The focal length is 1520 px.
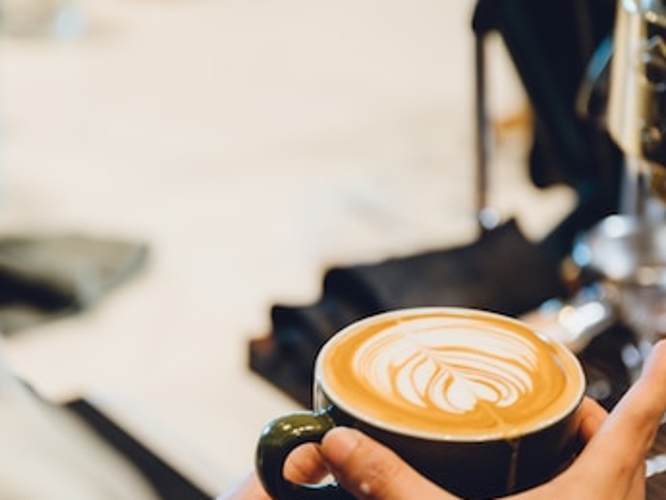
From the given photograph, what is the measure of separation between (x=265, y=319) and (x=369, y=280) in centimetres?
21

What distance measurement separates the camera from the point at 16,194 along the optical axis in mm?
1691

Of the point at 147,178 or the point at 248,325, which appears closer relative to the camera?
the point at 248,325

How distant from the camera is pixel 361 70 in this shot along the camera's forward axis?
2046 millimetres

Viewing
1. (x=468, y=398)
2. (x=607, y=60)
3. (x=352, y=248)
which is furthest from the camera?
(x=352, y=248)

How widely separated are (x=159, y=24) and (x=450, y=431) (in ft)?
5.10

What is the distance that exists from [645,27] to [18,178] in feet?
2.97

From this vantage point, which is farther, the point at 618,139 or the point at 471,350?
the point at 618,139

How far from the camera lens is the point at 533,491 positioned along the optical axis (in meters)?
0.76

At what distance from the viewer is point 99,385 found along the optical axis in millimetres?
1311

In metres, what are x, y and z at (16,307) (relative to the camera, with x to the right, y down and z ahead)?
(-0.30, 0.05, 1.41)

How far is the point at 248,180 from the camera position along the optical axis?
67.7 inches

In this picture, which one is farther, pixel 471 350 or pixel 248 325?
pixel 248 325

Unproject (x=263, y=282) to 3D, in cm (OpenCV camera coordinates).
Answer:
(-7, 3, 150)

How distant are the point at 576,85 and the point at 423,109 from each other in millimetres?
512

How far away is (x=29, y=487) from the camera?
0.49 m

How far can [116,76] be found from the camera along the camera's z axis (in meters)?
2.03

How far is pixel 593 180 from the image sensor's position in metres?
1.45

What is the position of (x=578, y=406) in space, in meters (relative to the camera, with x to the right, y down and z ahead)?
(0.13, 0.08, 0.78)

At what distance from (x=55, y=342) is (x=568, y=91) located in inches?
20.7

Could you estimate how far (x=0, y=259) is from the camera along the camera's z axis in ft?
4.68

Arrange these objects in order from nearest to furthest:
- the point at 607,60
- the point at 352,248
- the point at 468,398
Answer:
the point at 468,398, the point at 607,60, the point at 352,248

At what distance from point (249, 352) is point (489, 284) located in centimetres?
21
